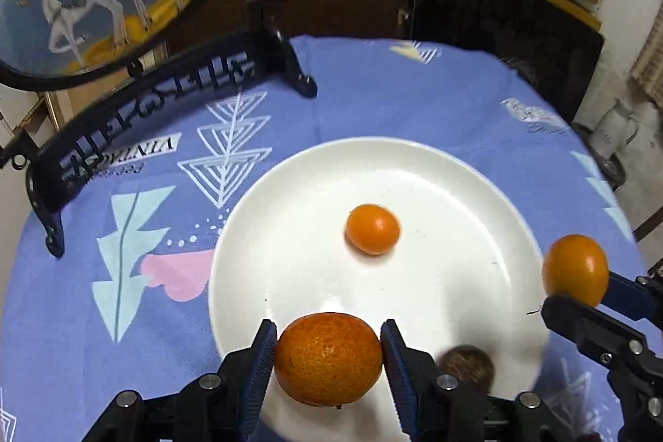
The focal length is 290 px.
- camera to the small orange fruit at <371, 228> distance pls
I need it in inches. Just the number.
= 7.9
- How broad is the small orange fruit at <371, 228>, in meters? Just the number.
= 0.040
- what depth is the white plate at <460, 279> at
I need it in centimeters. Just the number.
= 21.2
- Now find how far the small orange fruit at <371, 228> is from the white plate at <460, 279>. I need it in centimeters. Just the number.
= 8.5
